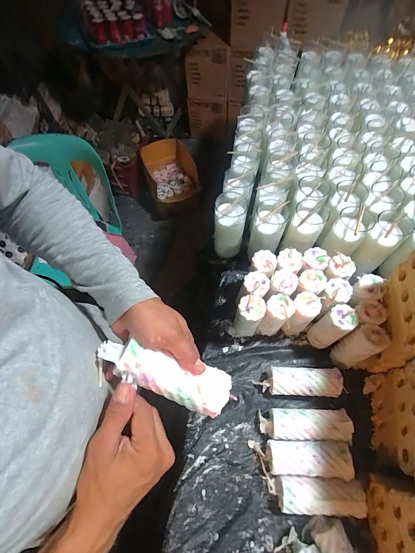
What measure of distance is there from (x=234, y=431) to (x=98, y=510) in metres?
0.332

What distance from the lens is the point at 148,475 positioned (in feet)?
0.823

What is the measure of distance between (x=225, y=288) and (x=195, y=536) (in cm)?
47.0

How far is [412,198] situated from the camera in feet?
2.047

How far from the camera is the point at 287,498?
44.1cm

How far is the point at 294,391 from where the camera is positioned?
0.527 metres

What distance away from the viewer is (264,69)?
86.3cm

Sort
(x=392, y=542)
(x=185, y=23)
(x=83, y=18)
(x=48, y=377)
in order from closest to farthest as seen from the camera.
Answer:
(x=48, y=377)
(x=392, y=542)
(x=83, y=18)
(x=185, y=23)

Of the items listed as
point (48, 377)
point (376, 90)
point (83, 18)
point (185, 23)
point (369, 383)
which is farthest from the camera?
point (185, 23)

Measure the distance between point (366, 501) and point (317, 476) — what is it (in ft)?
0.281

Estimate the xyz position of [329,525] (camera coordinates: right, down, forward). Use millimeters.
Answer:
(200, 410, 433)

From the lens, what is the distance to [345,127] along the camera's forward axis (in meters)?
0.733

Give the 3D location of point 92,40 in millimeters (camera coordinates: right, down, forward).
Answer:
(-556, -1135, 1268)

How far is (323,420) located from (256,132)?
0.689 m

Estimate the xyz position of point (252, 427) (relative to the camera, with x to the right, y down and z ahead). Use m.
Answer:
(0.089, 0.301, 0.526)

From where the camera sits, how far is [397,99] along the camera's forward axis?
0.823 m

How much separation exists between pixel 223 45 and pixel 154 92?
0.513 m

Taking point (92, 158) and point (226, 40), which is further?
point (226, 40)

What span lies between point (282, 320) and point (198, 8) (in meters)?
1.637

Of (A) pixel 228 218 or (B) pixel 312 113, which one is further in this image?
(B) pixel 312 113

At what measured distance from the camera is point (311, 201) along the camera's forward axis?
0.609 meters

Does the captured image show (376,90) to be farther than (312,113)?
Yes

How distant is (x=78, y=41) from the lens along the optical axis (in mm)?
1354
